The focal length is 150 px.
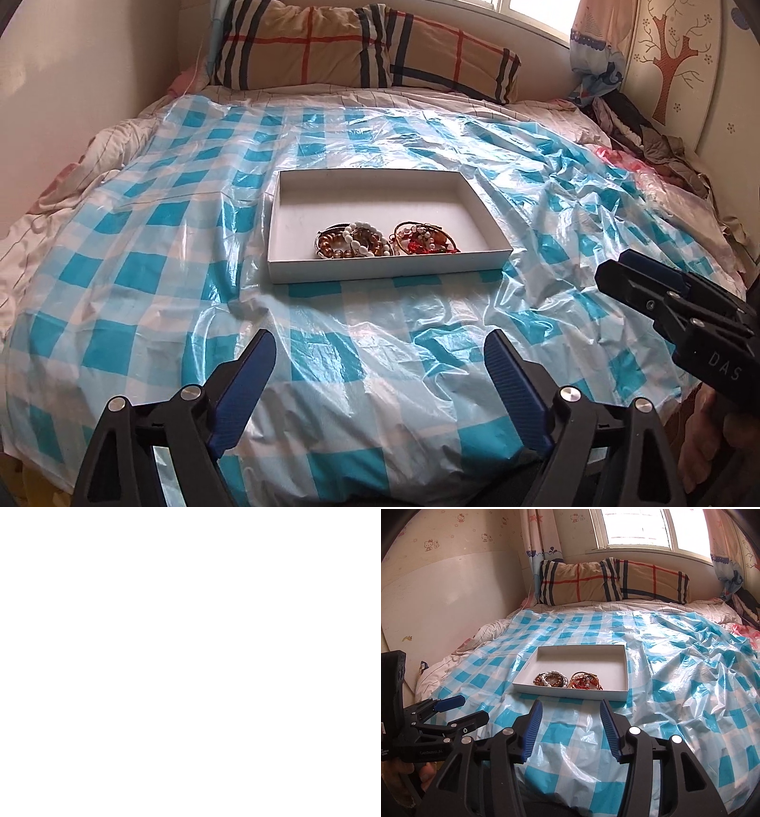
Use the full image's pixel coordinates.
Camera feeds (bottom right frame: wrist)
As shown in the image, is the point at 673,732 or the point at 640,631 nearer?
the point at 673,732

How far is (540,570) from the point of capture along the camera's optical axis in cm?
96.5

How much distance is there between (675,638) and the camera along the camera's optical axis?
436 mm

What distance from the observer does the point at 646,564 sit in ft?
2.519

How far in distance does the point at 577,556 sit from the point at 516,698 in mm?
1201

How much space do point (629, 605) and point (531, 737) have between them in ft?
3.059

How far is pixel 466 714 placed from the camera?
312 millimetres

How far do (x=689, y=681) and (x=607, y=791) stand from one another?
0.978ft

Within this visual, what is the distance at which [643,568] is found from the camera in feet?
2.546

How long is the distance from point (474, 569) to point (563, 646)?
95.9cm

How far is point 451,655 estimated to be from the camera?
579 millimetres

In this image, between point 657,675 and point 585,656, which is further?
point 585,656

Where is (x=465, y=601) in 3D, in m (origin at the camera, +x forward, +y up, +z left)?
(0.710, 0.447, 0.711)

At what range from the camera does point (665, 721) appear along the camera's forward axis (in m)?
0.223

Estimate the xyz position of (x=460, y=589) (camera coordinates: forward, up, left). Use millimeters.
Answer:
(644, 518, 733)

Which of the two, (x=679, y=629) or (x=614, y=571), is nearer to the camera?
(x=679, y=629)

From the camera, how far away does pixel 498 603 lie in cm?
100.6
